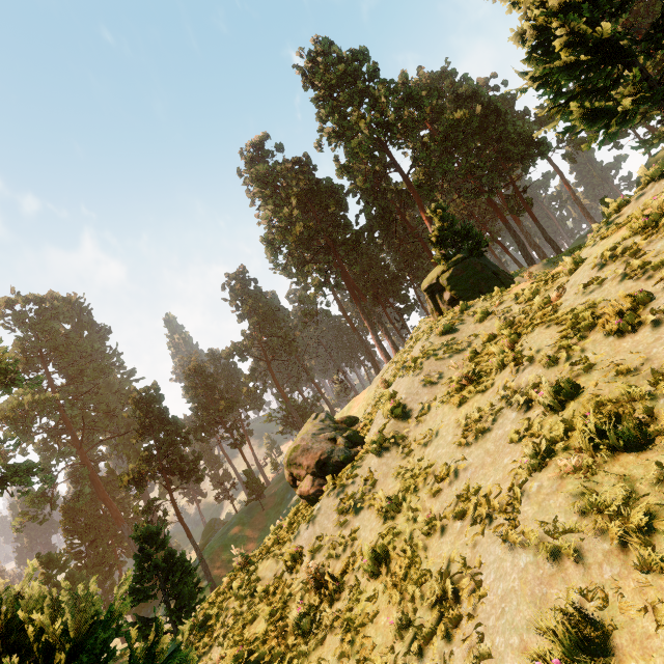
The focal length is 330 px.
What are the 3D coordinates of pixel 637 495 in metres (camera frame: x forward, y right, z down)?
(3.62, 3.33, 1.78)

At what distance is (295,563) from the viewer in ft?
30.8

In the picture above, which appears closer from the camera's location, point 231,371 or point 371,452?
point 371,452

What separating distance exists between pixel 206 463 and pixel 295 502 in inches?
1667

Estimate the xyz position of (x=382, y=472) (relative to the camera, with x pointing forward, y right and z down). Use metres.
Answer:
(9.45, 1.43, 4.00)

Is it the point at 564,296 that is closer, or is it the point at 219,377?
the point at 564,296

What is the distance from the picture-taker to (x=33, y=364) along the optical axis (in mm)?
60969

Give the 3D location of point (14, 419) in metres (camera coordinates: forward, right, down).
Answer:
(46.72, -44.75, 12.34)

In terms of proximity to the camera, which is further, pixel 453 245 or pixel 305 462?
pixel 453 245

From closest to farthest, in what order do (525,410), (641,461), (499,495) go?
(641,461) < (499,495) < (525,410)

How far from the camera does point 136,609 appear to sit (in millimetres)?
47938

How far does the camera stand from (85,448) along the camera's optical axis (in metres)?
63.4

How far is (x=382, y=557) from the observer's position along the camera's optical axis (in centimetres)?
693

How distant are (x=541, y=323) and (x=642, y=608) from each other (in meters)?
6.08

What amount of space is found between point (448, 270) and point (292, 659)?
16644 millimetres

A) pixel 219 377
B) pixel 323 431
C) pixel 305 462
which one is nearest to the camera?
pixel 305 462

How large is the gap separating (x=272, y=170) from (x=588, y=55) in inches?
1909

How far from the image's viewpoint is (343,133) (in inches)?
1308

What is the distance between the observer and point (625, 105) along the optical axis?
30.1 feet

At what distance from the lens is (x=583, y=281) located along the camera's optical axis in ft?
25.5

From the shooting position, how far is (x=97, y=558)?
5369 cm

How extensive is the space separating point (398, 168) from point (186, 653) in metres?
36.9

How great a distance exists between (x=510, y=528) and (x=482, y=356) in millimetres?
6453
